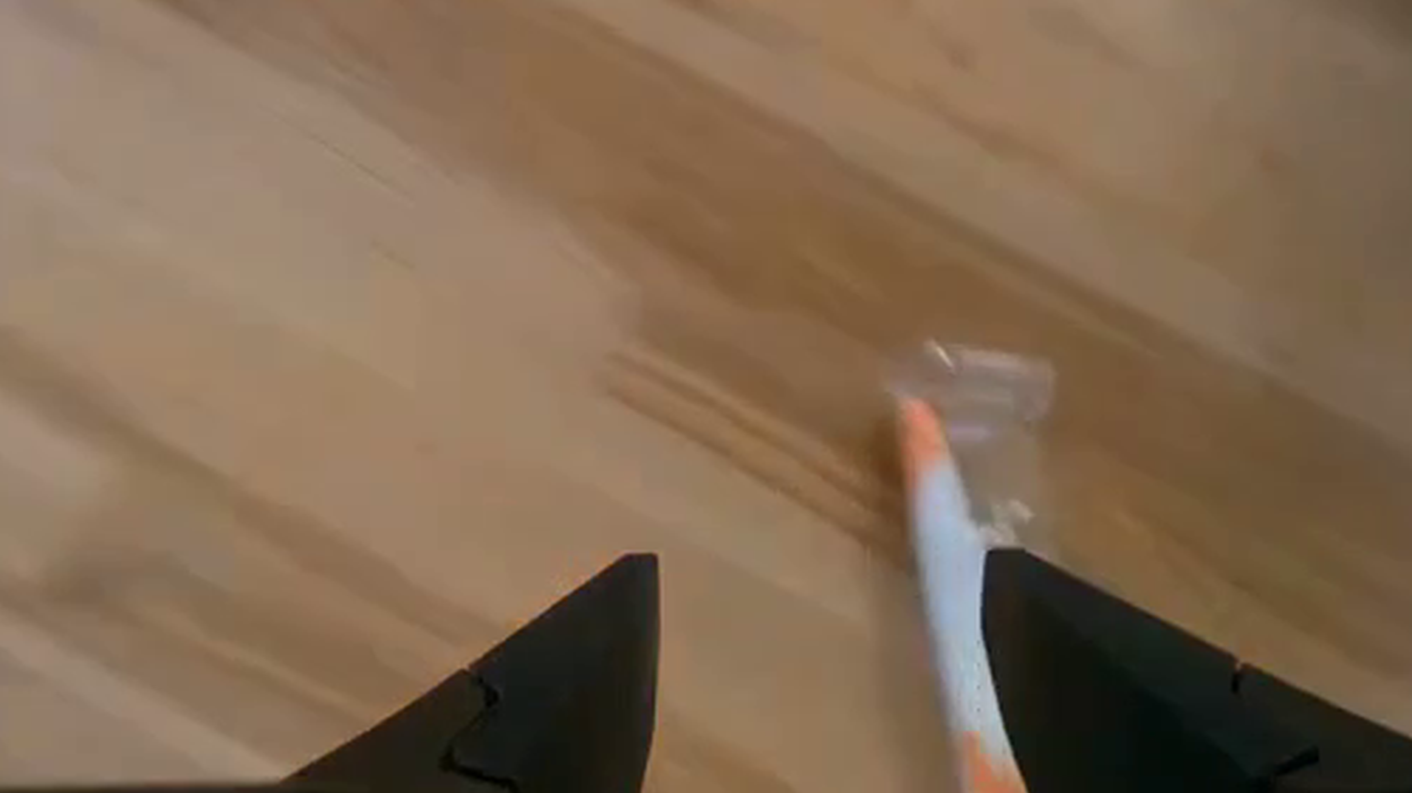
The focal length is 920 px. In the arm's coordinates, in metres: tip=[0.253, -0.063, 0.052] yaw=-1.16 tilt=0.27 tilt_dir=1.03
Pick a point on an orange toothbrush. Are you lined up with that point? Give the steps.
Orange toothbrush: pixel (950, 596)
Spot straight below the gripper: (860, 476)
Error right in the picture ≈ 0.017 m
Error up in the picture ≈ -0.023 m
Picture right, in the arm's axes = (cos(yaw), sin(yaw)) = (cos(-1.16), sin(-1.16)) = (0.399, -0.917)
Picture up, in the arm's axes = (-sin(yaw), cos(yaw)) = (0.917, 0.399)
Move = error right × picture right + error up × picture up = 0.017 × (0.399, -0.917) + (-0.023) × (0.917, 0.399) = (-0.014, -0.025) m
New position = tip + move = (0.253, -0.063) + (-0.014, -0.025) = (0.239, -0.088) m
Distance to move = √((-0.014)² + (-0.025)²) = 0.029 m
Lined up (within 0.02 m)? 0.029 ≥ 0.02, so no
